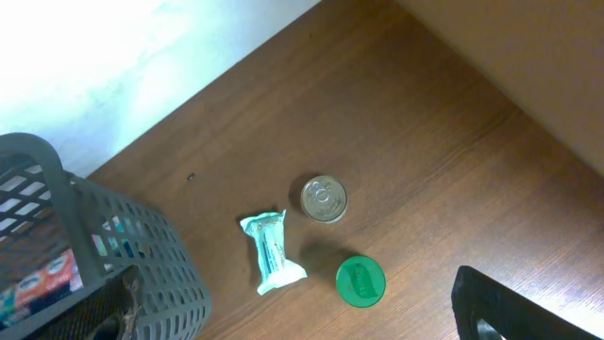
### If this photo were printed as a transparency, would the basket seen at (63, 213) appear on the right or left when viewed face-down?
right

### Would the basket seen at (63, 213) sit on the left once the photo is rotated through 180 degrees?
no

